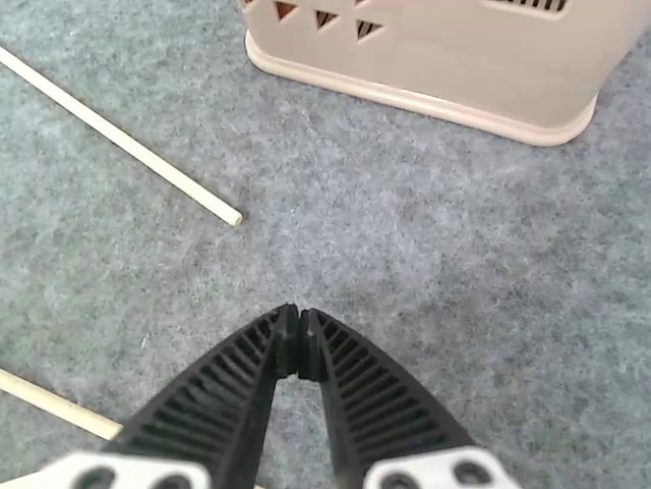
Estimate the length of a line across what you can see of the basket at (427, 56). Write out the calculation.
Real size ≈ 12.7 cm
Opposite edges: (271, 73), (609, 73)
Size in pixels = 609 - 271 = 338 px
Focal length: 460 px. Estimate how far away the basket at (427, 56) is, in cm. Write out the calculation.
Distance from the camera = focal length × real size / size in pixels = 460 × 12.7 / 338 = 17.3 cm
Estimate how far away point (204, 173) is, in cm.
18.6
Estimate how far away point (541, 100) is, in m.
0.160
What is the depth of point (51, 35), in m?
0.219
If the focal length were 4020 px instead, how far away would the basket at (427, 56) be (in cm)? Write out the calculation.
Distance from the camera = focal length × real size / size in pixels = 4020 × 12.7 / 338 = 151.0 cm
